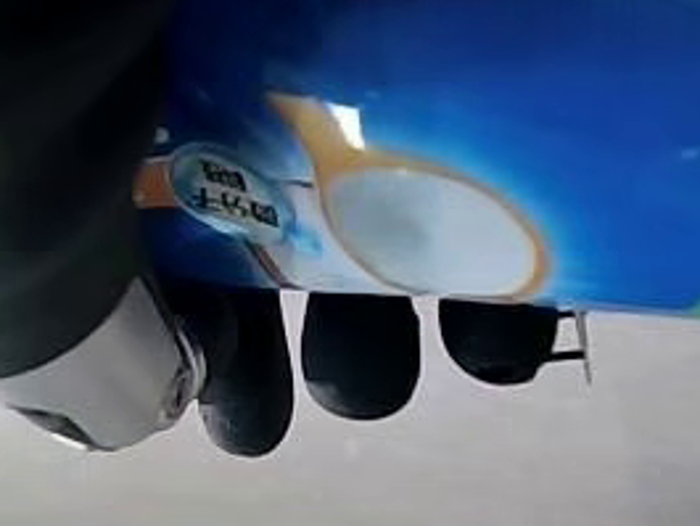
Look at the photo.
> For this image, is the point at (64, 421) less than 6 cm away from the camera?
No
> Which is closer: the point at (511, 199), the point at (112, 67)?
The nearer to the camera, of the point at (511, 199) and the point at (112, 67), is the point at (112, 67).
> Now find how far the point at (614, 88) is from the point at (64, 421). Answer in cm. No need to be exact.
Measured in 3D, the distance from the point at (64, 421) to the point at (614, 88) is 7 cm.
> What is the depth value of the point at (167, 331) in cm? No need to be exact.
The depth of the point at (167, 331) is 10 cm.
